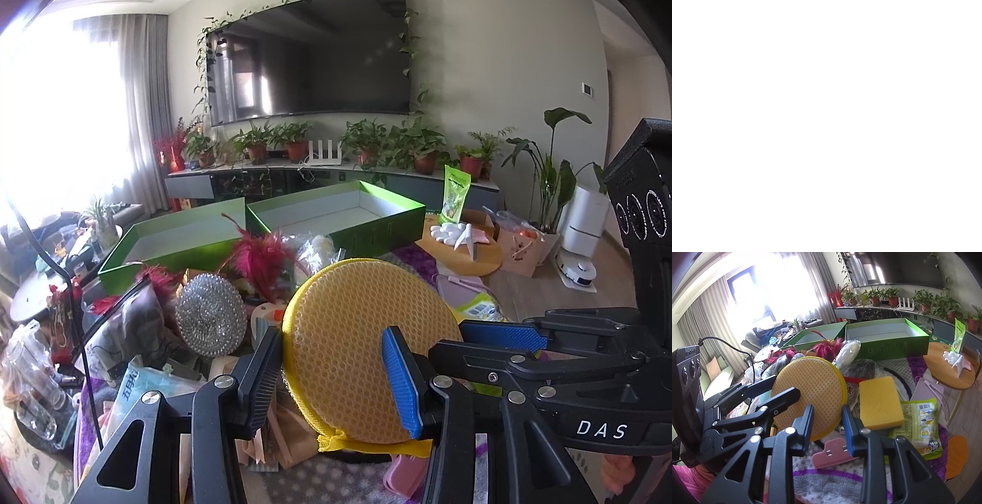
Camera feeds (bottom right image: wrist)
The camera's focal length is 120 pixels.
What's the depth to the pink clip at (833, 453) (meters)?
0.170 metres

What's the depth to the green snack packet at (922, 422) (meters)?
0.136 metres

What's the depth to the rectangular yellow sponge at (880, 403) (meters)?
0.176 metres

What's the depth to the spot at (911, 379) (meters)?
0.243 metres

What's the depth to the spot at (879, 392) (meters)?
0.191 metres

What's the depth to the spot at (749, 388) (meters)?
0.136 metres

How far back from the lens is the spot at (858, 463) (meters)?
0.157 metres

